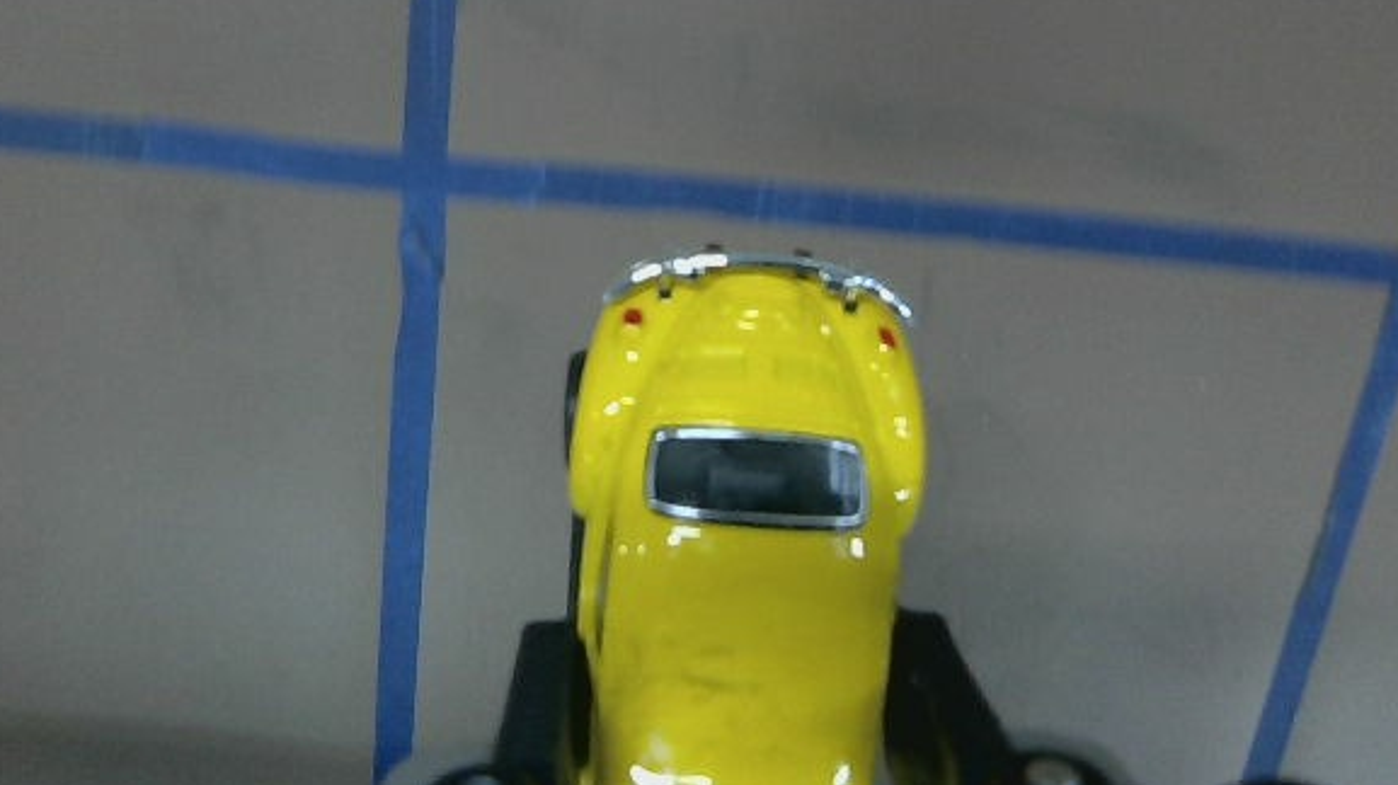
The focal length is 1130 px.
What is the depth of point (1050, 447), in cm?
28.0
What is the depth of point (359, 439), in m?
0.274
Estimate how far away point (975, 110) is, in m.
0.256
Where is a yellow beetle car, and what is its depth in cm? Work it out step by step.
Pixel: (742, 403)
Edge pixels: (581, 553), (896, 554)
Size in the image = √((896 - 581)² + (554 - 553)²) = 315 px
Real size ≈ 4.0 cm
Depth = focal length × real size / size in the image = 1130 × 4.0 / 315 = 14.3 cm
